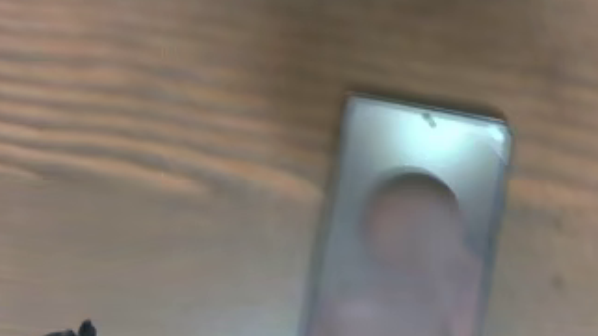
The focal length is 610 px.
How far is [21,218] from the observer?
0.295m

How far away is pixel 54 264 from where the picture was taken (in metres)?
0.291

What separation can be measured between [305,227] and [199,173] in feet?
0.179

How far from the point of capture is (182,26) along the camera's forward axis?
0.974ft

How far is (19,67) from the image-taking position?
30.3 cm

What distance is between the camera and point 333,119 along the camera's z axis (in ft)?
0.932

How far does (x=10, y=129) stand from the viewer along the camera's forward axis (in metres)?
0.301

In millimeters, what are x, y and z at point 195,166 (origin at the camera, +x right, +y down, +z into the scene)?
(-45, -1, 289)

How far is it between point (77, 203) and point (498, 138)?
0.193 m

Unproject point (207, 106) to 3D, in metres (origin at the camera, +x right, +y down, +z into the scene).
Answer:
(-0.041, -0.029, 0.291)

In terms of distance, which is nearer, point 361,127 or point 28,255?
point 361,127

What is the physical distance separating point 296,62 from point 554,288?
6.31 inches

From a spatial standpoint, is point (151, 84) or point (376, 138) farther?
point (151, 84)

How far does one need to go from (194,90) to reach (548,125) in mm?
168

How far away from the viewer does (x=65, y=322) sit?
28.8cm

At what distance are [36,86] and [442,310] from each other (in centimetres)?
21.2

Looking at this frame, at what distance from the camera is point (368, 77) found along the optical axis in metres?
0.284

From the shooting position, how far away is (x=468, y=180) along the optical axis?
0.263 metres

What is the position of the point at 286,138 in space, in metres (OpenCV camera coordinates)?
(-0.004, -0.014, 0.286)

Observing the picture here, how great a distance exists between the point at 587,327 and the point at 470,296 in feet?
0.194

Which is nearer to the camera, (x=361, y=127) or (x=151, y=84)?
(x=361, y=127)
